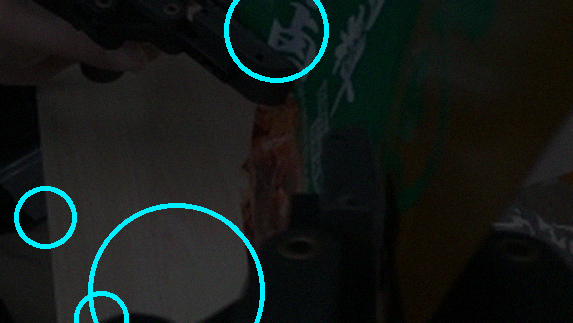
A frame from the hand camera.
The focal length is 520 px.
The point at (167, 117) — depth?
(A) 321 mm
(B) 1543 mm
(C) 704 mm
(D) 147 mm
A
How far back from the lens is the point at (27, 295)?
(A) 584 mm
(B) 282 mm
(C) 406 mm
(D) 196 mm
C
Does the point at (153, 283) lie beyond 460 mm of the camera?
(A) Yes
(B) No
B
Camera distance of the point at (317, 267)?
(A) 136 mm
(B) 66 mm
B
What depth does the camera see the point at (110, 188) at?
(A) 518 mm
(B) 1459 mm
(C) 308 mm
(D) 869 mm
C
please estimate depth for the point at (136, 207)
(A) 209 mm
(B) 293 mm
B
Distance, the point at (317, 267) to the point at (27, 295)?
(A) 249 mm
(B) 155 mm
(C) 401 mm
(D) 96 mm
C
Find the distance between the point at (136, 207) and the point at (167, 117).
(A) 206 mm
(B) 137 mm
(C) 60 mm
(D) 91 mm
C
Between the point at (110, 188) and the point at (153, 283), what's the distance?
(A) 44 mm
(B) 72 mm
B
